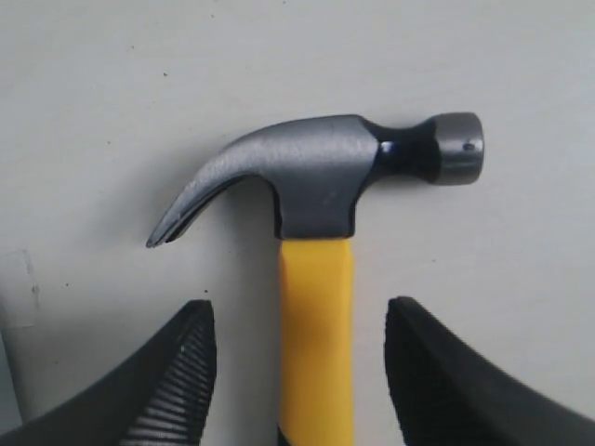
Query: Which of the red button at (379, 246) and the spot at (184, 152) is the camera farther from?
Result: Not in the image
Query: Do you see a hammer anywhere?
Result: Yes
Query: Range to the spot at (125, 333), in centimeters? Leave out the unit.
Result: 18.4
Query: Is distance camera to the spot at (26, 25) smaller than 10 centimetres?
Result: No
